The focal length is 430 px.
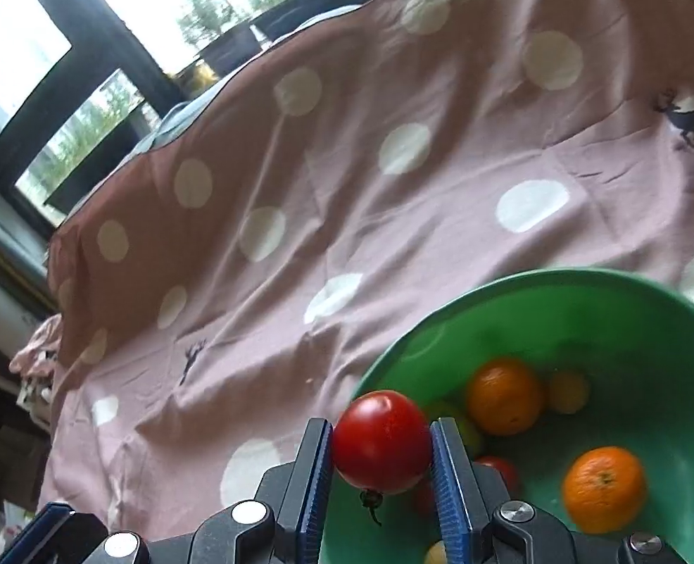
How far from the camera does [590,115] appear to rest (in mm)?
369

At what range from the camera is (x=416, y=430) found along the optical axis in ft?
0.358

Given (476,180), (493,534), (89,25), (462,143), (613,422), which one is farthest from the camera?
(89,25)

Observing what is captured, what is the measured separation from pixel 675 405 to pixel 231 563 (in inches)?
8.70

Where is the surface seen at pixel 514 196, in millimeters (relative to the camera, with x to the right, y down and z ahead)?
(152, -81, 374)

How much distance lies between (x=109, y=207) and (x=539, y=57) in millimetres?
659

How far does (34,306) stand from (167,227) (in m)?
0.879

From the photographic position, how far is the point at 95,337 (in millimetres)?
676

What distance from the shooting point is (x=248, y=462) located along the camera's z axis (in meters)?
0.340

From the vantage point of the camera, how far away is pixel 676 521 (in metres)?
0.141

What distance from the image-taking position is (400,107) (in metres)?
0.493

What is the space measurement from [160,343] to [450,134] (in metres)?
0.463

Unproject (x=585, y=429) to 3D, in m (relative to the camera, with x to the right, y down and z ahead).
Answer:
(0.135, 0.082, 0.208)

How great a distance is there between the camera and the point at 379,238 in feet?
1.439

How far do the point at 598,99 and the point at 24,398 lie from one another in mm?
1118

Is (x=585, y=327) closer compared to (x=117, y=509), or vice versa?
(x=585, y=327)

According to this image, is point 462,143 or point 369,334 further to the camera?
point 462,143

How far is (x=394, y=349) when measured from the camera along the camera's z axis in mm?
234

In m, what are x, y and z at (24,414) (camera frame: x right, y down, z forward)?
(-1.155, 0.428, 1.170)

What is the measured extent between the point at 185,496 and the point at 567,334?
354 mm

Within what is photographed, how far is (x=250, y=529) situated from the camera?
7.0cm

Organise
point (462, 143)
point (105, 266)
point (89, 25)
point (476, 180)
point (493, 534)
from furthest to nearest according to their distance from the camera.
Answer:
point (89, 25), point (105, 266), point (462, 143), point (476, 180), point (493, 534)

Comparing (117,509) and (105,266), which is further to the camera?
(105,266)
